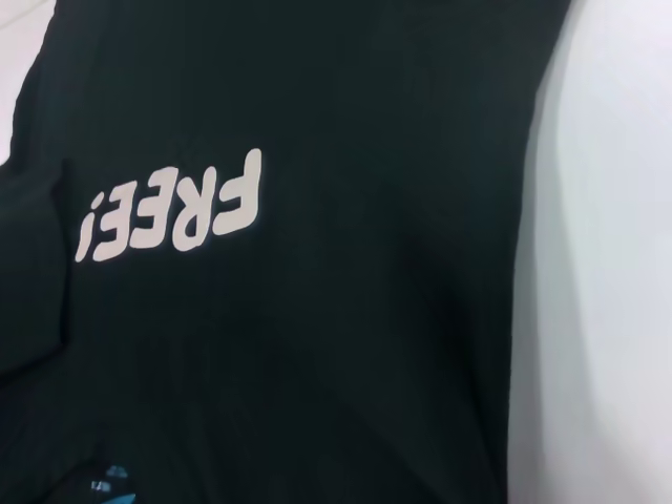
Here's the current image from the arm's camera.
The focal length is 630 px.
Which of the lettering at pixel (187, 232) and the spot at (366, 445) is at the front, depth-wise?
The spot at (366, 445) is the nearer one.

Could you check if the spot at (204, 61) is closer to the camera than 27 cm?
nope

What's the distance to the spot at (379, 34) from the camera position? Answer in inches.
13.4 in or so.

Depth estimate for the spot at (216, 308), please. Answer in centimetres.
34.6 cm.

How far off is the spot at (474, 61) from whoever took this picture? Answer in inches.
I'd estimate 11.7 in.

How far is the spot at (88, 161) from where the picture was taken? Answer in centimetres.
Maybe 49.2 cm.

